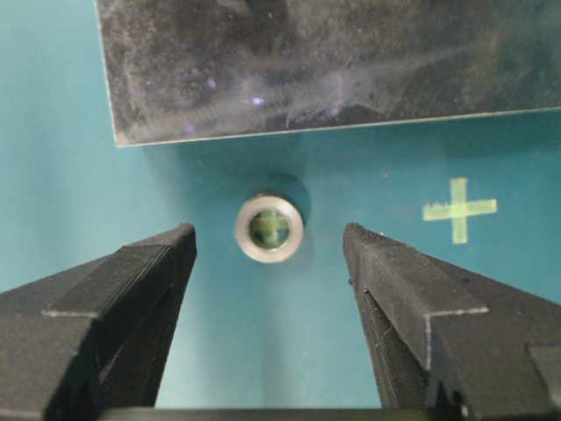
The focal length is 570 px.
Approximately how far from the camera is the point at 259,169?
0.214 metres

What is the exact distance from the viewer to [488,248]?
21.9 cm

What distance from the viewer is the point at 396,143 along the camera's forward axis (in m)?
0.211

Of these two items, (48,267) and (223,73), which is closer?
(223,73)

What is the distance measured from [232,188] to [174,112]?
4.2 centimetres

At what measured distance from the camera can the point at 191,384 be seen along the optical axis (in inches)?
9.16

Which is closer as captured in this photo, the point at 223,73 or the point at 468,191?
the point at 223,73

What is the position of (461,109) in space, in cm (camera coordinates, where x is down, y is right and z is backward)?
(-3.5, 5.9, -18.2)

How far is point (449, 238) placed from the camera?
0.715 feet

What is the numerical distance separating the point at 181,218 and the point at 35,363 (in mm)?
141

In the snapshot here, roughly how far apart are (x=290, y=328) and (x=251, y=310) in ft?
0.057

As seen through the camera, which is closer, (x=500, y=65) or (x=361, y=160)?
(x=500, y=65)

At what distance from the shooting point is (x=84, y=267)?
0.375 feet

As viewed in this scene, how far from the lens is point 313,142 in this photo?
0.212 m

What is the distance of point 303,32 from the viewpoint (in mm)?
178

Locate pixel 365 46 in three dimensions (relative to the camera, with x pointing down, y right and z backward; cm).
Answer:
(-5.4, 2.8, -17.9)

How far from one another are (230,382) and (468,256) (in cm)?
10.7

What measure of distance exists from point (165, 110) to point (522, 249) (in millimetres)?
143

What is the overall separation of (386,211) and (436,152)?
29mm

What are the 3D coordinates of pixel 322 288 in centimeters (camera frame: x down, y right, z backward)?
(2.7, 1.8, -22.3)

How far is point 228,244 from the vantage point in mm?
220

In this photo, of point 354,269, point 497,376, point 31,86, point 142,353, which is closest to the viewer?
point 497,376

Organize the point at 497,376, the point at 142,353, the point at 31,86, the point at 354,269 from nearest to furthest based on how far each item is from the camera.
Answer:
the point at 497,376 → the point at 142,353 → the point at 354,269 → the point at 31,86
